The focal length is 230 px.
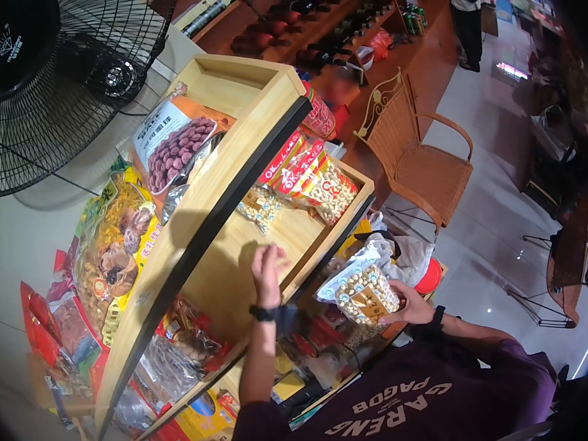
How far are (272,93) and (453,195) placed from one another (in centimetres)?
117.3

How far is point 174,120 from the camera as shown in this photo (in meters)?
0.30

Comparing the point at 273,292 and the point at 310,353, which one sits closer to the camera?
the point at 273,292

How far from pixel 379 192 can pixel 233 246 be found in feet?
3.77

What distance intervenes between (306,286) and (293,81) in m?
0.54

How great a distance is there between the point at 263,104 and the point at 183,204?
0.18m

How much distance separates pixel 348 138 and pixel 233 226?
0.68 meters

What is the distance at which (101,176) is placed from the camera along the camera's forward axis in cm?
41.9

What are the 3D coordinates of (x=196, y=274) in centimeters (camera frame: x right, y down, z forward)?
(-36.7, 20.7, 77.9)

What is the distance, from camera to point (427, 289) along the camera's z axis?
2.124ft

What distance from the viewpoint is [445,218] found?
1.00 metres

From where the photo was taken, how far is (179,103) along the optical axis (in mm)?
312

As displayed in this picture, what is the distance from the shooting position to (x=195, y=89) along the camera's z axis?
0.43 metres

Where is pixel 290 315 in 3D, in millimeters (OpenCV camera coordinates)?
(-7, 215, 479)

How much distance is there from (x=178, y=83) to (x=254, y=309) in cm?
54.6

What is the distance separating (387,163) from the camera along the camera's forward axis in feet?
3.41

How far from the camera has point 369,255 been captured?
0.45 m

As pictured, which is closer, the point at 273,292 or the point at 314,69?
the point at 273,292

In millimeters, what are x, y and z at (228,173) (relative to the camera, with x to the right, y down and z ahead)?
(-94, -67, 312)

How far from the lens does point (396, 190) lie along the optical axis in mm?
952
